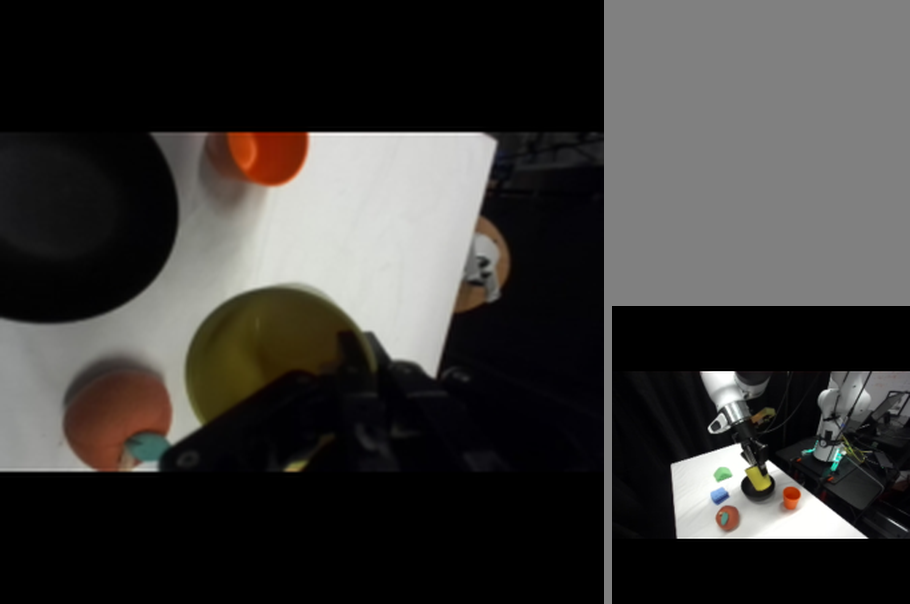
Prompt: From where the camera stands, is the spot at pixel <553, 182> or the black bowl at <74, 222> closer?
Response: The closer one is the black bowl at <74, 222>.

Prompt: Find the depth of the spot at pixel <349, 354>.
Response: Maybe 12.1 cm.

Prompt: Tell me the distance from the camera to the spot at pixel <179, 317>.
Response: Somewhere near 35.3 cm.

